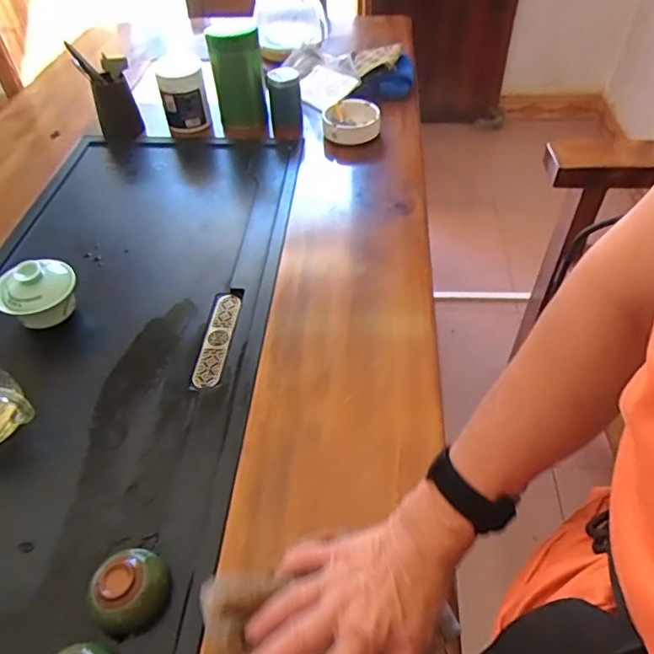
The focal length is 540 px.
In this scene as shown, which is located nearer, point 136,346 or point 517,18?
point 136,346

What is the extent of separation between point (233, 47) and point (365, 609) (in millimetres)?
843

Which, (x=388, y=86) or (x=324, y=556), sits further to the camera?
(x=388, y=86)

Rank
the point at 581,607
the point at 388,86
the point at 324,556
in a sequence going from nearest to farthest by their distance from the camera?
1. the point at 581,607
2. the point at 324,556
3. the point at 388,86

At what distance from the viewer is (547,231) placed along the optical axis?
216.3 centimetres

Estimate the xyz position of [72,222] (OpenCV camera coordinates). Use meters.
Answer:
(-0.373, -0.154, 0.798)

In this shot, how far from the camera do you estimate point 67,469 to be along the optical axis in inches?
21.62

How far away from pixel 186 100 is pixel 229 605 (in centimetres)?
82.6

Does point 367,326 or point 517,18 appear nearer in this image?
point 367,326

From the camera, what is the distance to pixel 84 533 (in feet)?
1.633

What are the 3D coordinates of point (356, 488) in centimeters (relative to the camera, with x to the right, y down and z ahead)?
(2.8, 15.1, 51.0)

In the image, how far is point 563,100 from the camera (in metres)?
2.476

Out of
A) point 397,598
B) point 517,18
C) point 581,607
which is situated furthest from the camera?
point 517,18

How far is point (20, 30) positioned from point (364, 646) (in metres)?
2.071

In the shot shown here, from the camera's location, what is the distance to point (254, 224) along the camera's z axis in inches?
31.41

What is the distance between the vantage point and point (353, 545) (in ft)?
1.419

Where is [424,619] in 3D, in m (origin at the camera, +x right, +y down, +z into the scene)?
(0.070, 0.210, 0.390)

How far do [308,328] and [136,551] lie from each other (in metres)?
0.306

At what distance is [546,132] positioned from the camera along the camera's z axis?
2.500 metres

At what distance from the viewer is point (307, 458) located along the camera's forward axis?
20.95 inches

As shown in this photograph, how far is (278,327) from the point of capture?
2.152ft

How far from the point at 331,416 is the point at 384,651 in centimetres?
22.7

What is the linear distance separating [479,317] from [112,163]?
111.1cm
